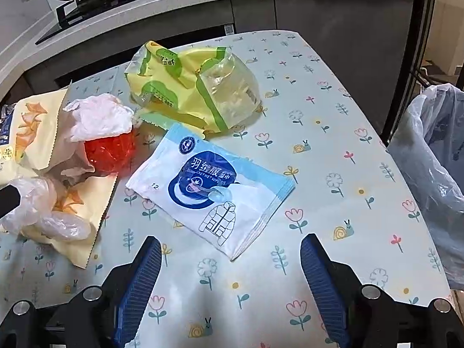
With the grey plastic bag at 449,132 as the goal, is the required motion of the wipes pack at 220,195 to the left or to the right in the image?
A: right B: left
A
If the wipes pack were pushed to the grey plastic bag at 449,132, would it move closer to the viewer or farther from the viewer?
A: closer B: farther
B
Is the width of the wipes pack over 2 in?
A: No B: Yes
B
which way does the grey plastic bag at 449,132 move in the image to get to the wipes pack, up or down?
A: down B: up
A
